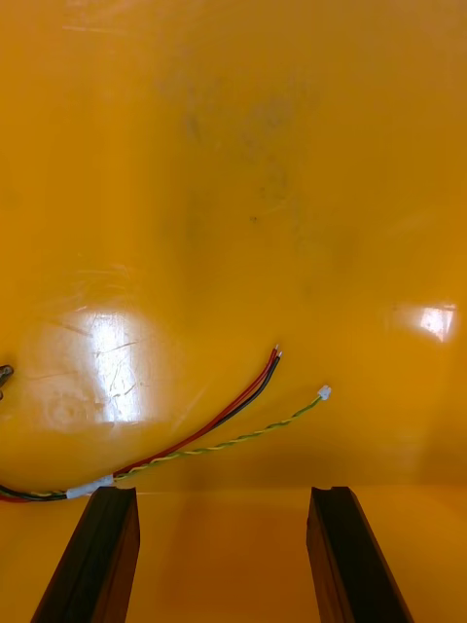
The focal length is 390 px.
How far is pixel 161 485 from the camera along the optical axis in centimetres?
18.6

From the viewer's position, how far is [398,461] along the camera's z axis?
19.0cm

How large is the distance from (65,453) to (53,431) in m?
0.013

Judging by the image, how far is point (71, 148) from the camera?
0.134m

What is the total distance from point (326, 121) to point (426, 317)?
0.297 feet

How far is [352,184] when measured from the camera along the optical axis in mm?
143

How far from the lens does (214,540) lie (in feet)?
0.548

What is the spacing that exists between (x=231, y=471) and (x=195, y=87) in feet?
0.538

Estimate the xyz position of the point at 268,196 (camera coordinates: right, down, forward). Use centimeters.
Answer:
(1.6, -4.3, 14.3)

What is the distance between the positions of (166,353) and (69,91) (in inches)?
4.02

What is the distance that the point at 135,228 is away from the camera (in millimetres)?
144

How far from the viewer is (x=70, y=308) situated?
15.3cm

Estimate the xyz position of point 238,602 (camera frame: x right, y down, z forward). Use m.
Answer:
(0.005, 0.110, 0.143)

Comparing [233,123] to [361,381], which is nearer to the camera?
[233,123]

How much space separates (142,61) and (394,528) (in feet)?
0.715

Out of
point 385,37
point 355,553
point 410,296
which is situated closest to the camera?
point 355,553

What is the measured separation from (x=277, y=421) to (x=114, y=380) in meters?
0.076

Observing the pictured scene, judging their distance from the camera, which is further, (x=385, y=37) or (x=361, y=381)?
(x=361, y=381)

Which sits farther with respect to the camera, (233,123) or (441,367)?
(441,367)

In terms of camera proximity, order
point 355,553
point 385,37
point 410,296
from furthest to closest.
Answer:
point 410,296 → point 385,37 → point 355,553

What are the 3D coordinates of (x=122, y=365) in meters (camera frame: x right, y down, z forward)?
(-0.044, 0.023, 0.163)

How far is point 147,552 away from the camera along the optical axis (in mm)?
161

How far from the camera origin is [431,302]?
0.161 m
